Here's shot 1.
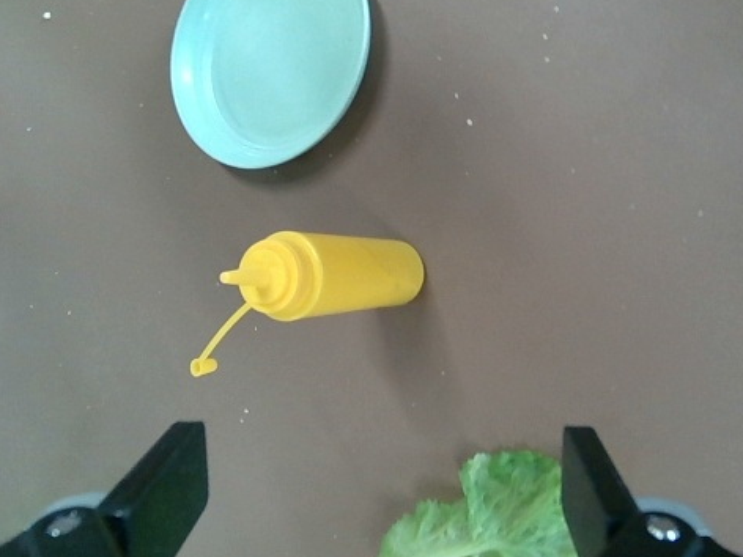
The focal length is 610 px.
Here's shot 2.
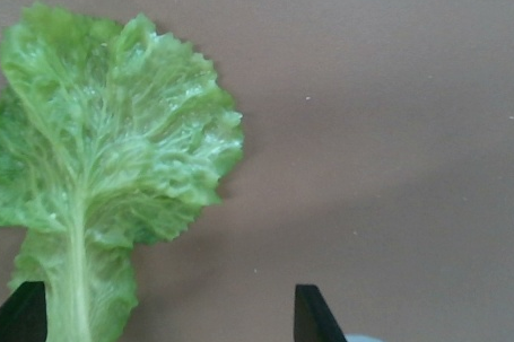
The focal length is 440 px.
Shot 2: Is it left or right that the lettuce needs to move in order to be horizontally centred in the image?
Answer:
Right
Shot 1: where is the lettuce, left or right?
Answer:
Right
